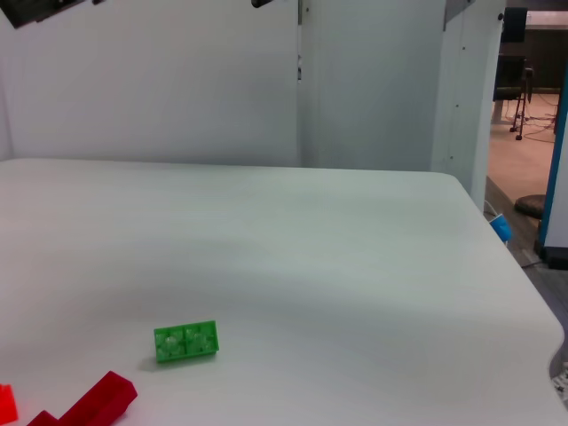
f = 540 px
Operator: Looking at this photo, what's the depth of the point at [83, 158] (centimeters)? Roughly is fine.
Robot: 74 cm
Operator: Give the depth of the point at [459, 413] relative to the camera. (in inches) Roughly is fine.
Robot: 9 in
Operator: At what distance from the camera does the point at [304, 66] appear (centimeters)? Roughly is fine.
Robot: 69 cm
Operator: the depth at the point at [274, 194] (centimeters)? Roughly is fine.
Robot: 58 cm
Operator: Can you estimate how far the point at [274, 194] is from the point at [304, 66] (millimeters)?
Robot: 209 mm
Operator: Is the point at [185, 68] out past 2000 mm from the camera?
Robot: no
